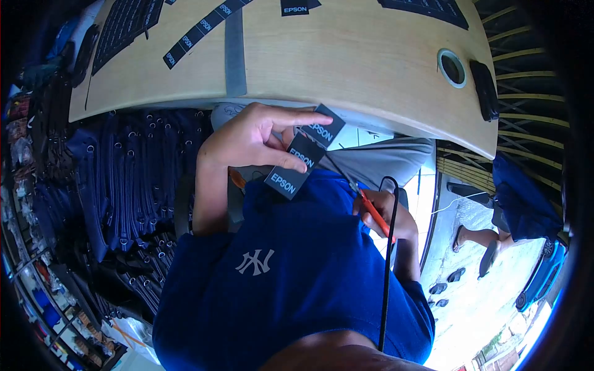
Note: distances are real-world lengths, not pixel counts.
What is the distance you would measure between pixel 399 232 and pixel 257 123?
0.827 feet

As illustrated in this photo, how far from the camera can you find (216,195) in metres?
0.270

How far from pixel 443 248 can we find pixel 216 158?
1603 mm

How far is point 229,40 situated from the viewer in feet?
0.668

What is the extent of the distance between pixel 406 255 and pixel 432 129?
8.89 inches

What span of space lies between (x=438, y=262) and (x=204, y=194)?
5.485 ft

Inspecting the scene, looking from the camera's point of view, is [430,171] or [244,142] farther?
[430,171]

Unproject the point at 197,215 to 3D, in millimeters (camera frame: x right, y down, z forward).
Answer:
(-144, 45, 282)

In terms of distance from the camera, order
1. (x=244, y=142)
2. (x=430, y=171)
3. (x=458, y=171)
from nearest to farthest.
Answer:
(x=244, y=142) < (x=458, y=171) < (x=430, y=171)

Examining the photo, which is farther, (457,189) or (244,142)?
(457,189)

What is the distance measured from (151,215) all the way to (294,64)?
24.79 inches

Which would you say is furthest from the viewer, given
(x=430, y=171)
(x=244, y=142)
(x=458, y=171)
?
(x=430, y=171)

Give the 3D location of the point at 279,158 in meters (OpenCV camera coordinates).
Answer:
(-0.007, -0.032, 0.214)

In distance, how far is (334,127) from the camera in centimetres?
21.1

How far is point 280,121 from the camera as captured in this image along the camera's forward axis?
191 mm

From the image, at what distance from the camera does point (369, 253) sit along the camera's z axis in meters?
0.239

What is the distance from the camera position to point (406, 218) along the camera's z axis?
257 millimetres

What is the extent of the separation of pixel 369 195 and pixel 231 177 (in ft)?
1.330

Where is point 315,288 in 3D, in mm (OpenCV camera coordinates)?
(31, 107, 179)

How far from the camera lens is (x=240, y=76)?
0.716ft

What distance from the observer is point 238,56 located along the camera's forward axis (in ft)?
0.687

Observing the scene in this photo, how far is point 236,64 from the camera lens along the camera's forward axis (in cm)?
21.3
